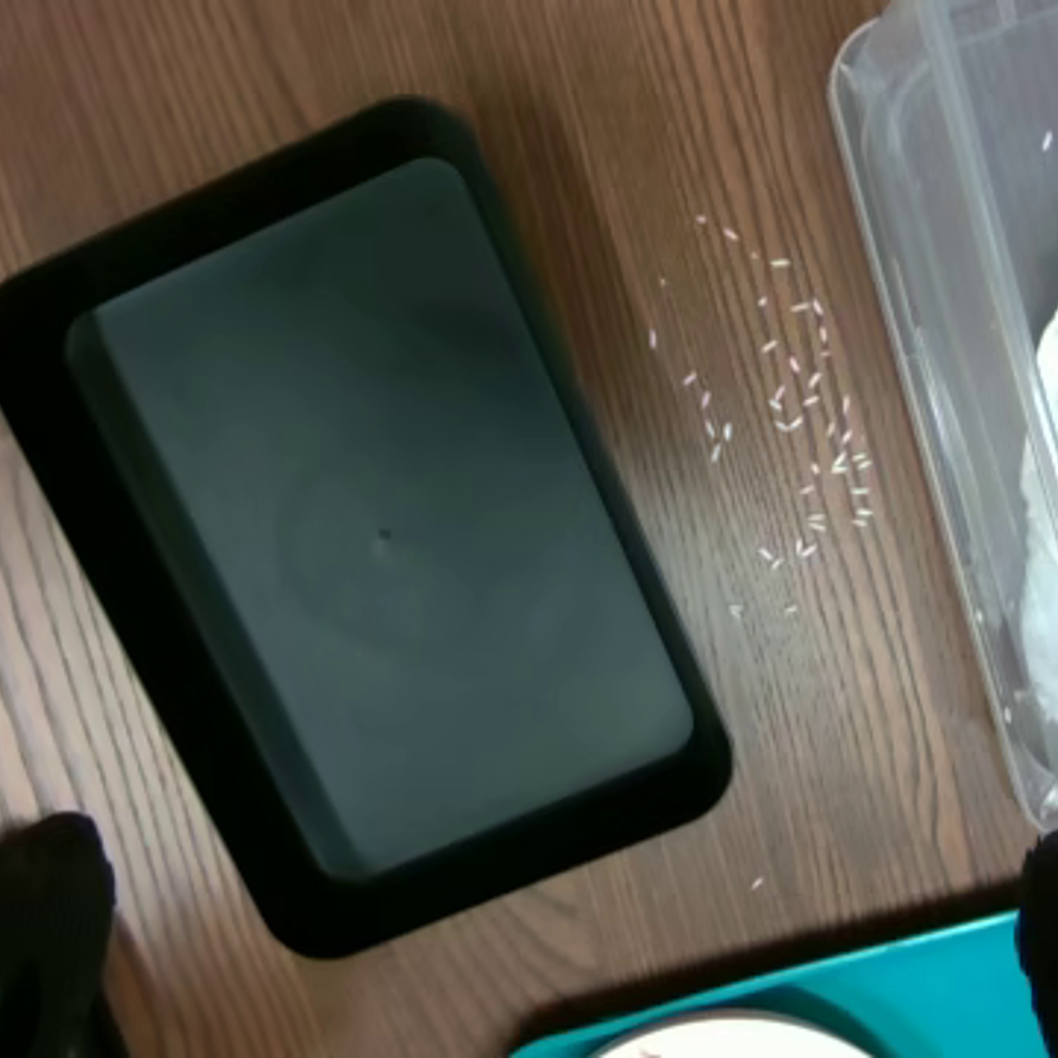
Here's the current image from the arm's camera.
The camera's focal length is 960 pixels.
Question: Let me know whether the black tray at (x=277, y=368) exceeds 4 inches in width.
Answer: Yes

